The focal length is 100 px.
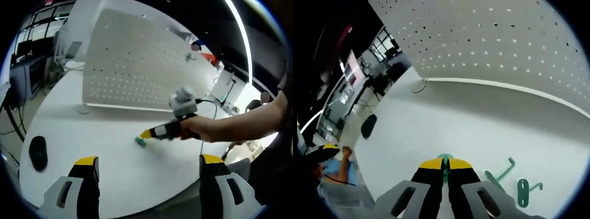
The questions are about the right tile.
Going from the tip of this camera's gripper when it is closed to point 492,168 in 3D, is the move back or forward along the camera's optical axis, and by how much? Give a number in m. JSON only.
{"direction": "back", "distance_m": 0.023}

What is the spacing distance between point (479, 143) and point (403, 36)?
0.281m

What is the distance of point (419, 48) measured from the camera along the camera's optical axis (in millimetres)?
189

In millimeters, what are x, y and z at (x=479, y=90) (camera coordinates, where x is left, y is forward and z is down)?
(-71, 191, -46)

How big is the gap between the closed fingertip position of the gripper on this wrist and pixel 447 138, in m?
0.036

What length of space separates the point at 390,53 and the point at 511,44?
2874 millimetres

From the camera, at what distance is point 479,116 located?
159 mm

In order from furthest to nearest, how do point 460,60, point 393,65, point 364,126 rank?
point 393,65 → point 364,126 → point 460,60

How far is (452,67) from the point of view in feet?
0.667

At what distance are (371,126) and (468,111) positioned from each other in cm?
32.9

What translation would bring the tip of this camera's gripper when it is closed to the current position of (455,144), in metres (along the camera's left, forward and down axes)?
(-0.005, 0.020, -0.006)

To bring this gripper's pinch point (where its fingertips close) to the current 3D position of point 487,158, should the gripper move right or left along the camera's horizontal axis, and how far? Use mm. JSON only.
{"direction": "right", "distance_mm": 47}

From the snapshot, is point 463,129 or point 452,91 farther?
point 452,91

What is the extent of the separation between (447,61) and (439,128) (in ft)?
0.474

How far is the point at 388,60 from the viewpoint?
6.733 ft

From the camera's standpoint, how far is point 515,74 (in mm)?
132

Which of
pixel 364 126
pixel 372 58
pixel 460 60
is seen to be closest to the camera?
pixel 460 60

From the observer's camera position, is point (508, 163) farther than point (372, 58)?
No

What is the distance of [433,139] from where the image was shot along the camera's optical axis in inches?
6.61

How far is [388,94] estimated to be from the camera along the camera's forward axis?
37.4 cm

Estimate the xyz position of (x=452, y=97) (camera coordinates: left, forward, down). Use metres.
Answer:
(-0.016, 0.208, -0.033)

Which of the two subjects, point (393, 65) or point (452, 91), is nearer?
point (452, 91)

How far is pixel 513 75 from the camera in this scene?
13.8 cm

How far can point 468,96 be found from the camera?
0.633 feet

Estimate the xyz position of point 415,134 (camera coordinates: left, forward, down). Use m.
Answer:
(0.062, 0.190, 0.044)

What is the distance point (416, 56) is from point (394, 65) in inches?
98.64

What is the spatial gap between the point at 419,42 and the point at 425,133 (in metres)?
0.200
